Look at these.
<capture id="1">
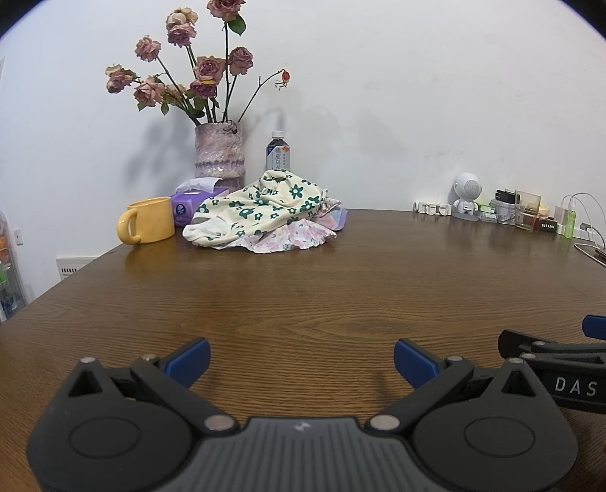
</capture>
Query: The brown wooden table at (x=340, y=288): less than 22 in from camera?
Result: Yep.
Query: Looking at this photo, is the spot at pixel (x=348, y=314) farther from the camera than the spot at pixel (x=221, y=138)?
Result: Nope.
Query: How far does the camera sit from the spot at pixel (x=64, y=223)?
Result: Around 33.6 in.
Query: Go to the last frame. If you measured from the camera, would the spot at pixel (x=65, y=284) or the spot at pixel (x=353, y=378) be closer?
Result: The spot at pixel (x=353, y=378).
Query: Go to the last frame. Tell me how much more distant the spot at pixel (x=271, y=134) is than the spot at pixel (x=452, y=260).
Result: Around 12.9 in.
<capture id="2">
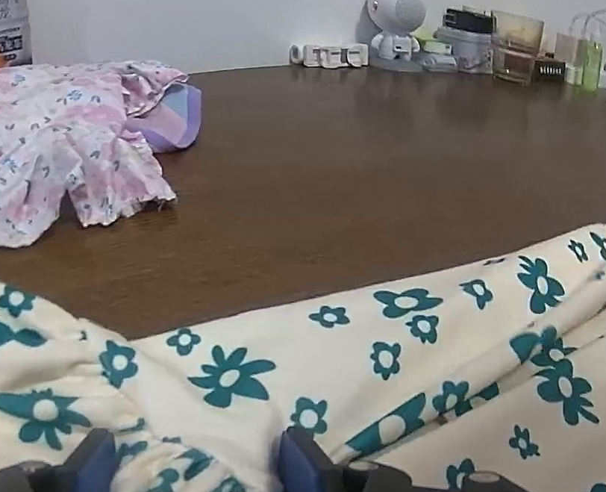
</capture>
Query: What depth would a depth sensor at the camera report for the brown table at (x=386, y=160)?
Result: Around 16.8 in.
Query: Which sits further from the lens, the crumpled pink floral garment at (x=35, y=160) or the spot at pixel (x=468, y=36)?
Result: The spot at pixel (x=468, y=36).
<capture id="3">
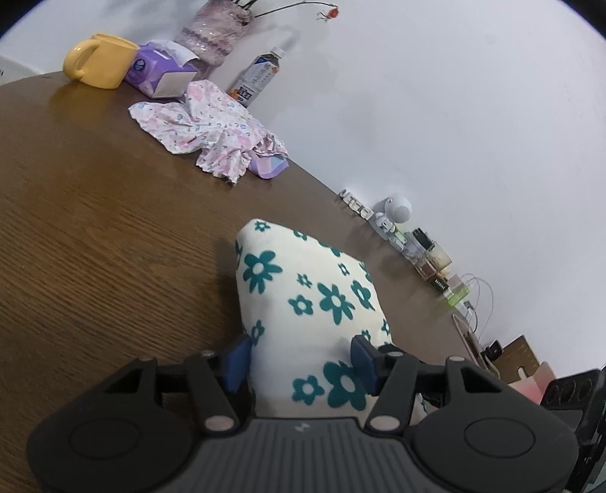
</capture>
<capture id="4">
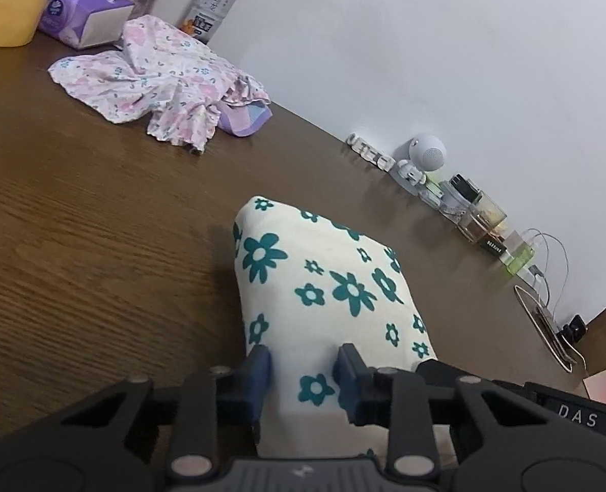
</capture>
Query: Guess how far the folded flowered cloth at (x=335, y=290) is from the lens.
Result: Around 7.5 in.
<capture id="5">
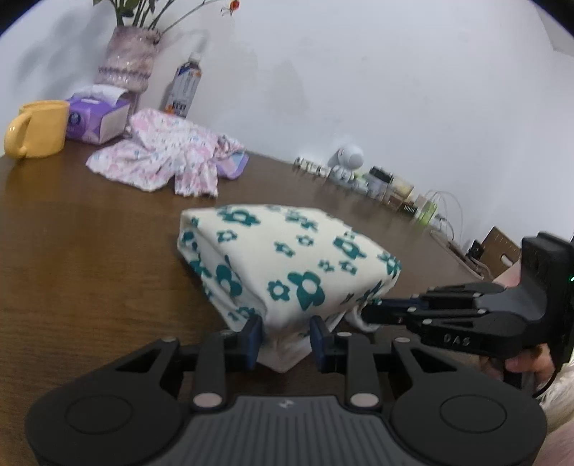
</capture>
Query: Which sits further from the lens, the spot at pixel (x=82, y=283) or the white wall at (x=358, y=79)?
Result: The white wall at (x=358, y=79).
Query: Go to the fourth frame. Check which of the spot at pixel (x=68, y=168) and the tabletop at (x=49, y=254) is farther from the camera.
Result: The spot at pixel (x=68, y=168).
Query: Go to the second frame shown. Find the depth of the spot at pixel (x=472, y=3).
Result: Around 34.1 in.
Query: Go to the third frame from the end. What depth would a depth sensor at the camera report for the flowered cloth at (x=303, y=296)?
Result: Around 6.6 in.
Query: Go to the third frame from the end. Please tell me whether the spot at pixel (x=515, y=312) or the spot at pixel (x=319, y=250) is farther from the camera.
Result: The spot at pixel (x=515, y=312).
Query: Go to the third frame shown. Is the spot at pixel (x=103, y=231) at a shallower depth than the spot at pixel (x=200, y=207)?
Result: Yep.
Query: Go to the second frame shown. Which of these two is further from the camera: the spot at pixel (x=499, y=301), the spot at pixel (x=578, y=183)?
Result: The spot at pixel (x=578, y=183).
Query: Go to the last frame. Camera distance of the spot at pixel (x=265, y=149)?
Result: Around 28.8 in.
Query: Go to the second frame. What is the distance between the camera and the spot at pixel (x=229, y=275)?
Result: Around 10.6 in.
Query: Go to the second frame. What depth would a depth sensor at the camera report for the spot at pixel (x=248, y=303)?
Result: Around 9.9 in.
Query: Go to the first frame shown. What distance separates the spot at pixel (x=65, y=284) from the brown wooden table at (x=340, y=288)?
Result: Around 15.8 in.
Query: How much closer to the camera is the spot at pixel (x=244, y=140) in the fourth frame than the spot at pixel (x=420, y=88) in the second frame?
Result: 8.8 in.
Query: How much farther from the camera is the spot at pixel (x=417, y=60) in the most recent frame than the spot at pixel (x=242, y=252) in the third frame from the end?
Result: 18.2 in.
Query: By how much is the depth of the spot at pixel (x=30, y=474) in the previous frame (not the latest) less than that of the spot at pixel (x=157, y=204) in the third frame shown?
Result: 7.0 in.
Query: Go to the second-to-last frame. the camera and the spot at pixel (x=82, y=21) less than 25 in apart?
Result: Yep.
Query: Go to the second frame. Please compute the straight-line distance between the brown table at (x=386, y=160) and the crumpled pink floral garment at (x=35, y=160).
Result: Around 10.1 in.
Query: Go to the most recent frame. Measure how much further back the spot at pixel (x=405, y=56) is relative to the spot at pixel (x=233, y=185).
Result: Around 8.8 in.
